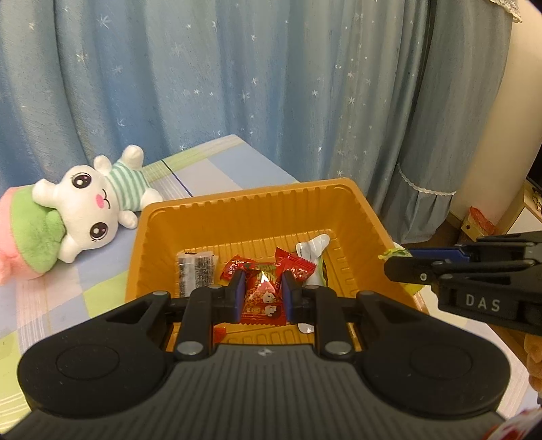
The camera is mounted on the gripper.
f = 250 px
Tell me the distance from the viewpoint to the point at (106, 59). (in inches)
About 14.8 in.

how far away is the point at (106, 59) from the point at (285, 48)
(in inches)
About 18.7 in.

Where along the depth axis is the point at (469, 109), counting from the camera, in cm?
About 71.6 cm.

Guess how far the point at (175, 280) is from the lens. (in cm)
About 29.1 cm.

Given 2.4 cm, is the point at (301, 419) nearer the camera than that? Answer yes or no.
No.

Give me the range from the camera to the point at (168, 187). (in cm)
About 42.6 cm.

